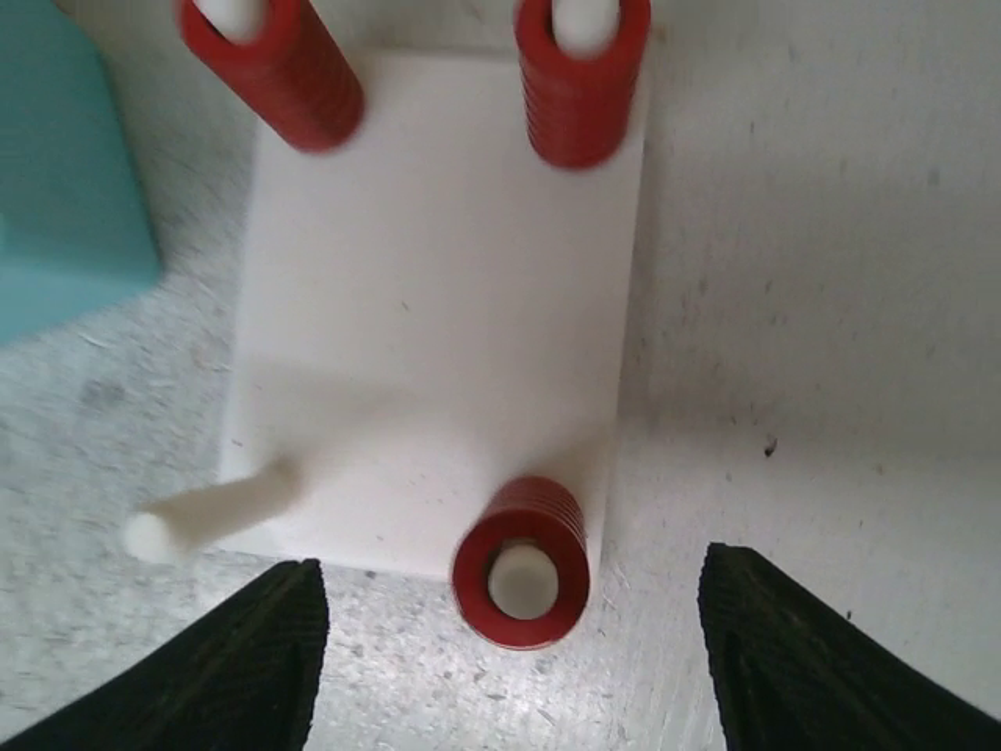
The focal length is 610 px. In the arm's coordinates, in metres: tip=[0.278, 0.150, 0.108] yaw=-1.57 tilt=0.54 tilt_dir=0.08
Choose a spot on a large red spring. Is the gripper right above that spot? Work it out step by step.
Large red spring: pixel (579, 100)
Spot straight below the gripper: (510, 544)
Gap right in the image ≈ 0.016 m
Gap up in the image ≈ 0.100 m
Image right, in the arm's axes = (cos(yaw), sin(yaw)) = (cos(-1.57), sin(-1.57)) = (0.001, -1.000)
Image up, in the arm's axes = (-sin(yaw), cos(yaw)) = (1.000, 0.001)
Move = gap right * image right + gap up * image up = 0.016 * (0.001, -1.000) + 0.100 * (1.000, 0.001) = (0.100, -0.016) m
Target = tip + move = (0.278, 0.150) + (0.100, -0.016) = (0.378, 0.134) m
Distance to move = sqrt(0.100^2 + (-0.016)^2) = 0.101 m
Lined up (within 0.02 m)? 0.101 >= 0.02, so no
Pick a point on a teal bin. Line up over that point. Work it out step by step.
Teal bin: pixel (78, 246)
Spot straight below the gripper: (510, 544)
Gap right in the image ≈ -0.120 m
Gap up in the image ≈ 0.073 m
Image right, in the arm's axes = (cos(yaw), sin(yaw)) = (cos(-1.57), sin(-1.57)) = (0.001, -1.000)
Image up, in the arm's axes = (-sin(yaw), cos(yaw)) = (1.000, 0.001)
Move = gap right * image right + gap up * image up = -0.120 * (0.001, -1.000) + 0.073 * (1.000, 0.001) = (0.073, 0.120) m
Target = tip + move = (0.278, 0.150) + (0.073, 0.120) = (0.351, 0.270) m
Distance to move = sqrt(0.073^2 + 0.120^2) = 0.140 m
Already lined up (within 0.02 m)? 0.140 >= 0.02, so no
